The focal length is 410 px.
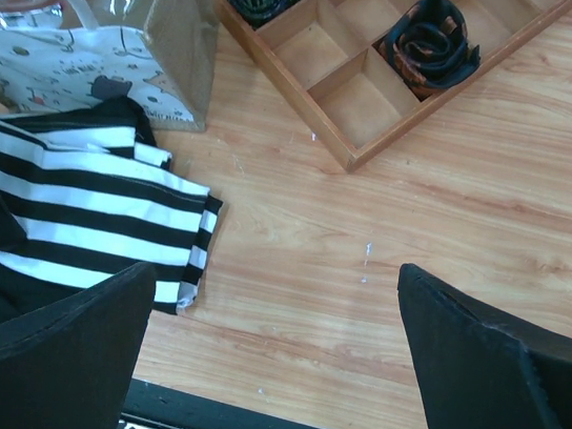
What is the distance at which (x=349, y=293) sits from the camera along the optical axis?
406mm

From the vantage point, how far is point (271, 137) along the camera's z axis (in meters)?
0.45

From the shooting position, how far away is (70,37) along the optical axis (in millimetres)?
314

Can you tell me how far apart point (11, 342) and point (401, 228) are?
1.254 ft

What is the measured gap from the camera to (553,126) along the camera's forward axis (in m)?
0.44

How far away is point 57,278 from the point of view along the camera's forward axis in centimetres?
38.7

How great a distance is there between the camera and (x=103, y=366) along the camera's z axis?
111 millimetres

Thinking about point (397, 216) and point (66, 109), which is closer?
point (397, 216)

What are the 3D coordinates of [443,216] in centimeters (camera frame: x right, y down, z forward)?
(16.4, 0.2, 42.2)

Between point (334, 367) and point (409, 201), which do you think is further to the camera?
point (409, 201)

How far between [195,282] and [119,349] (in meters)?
0.28

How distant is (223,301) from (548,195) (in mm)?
357

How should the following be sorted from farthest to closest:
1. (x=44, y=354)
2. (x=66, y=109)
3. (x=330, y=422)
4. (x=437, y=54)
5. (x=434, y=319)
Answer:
(x=66, y=109)
(x=437, y=54)
(x=330, y=422)
(x=434, y=319)
(x=44, y=354)

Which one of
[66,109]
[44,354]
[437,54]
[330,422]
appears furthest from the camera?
[66,109]

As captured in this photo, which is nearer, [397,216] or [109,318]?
[109,318]

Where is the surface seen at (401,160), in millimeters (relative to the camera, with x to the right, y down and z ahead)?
(124, -58, 438)

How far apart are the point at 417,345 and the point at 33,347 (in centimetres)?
10.4

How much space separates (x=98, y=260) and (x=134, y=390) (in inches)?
5.21

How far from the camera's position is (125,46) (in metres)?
0.33

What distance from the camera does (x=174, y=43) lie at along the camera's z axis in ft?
1.17

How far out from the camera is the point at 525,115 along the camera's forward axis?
44.6 cm

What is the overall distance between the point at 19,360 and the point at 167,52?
320mm

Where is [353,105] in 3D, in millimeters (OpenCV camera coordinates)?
(75, -121, 454)
